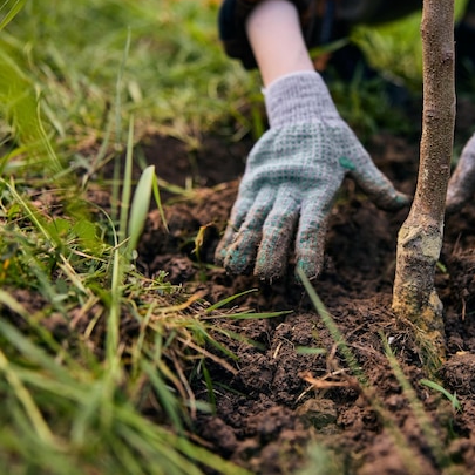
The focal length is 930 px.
Question: Quick question, how long is the small twig at x=324, y=382?
Answer: Best guess, 4.5 cm.

Question: Could you tell me the width of the knitted glove cuff at x=299, y=101?
Answer: Around 6.2 cm, I'd say.

Question: What depth would a depth sensor at the camera report for the small twig at x=324, y=382?
Answer: 68.3 cm.

Question: How far is the small twig at x=324, y=382 to the grass blade at x=141, y=207?
Answer: approx 18.3 cm

Question: From the camera's point of view, which is nearer: the grass blade at x=141, y=207 or the knitted glove cuff at x=299, y=101?
Answer: The grass blade is in front.

